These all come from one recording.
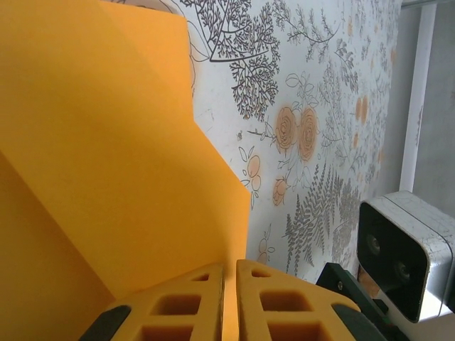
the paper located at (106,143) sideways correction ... 3 centimetres left
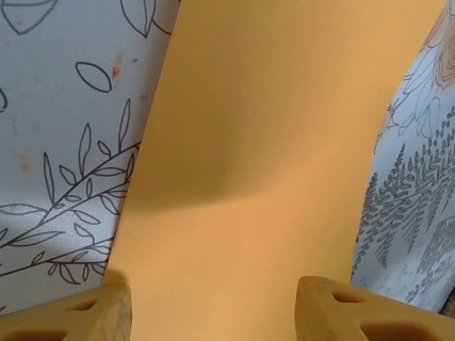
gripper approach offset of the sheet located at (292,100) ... 2 centimetres
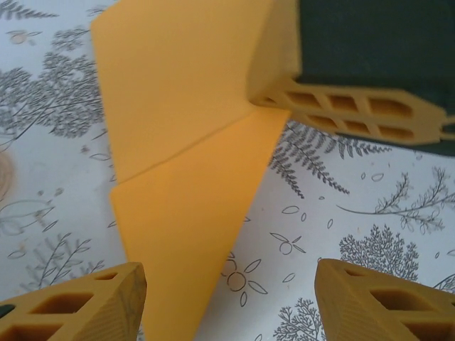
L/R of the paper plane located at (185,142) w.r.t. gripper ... left
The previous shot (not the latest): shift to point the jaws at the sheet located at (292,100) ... 2 centimetres right, 4 centimetres up
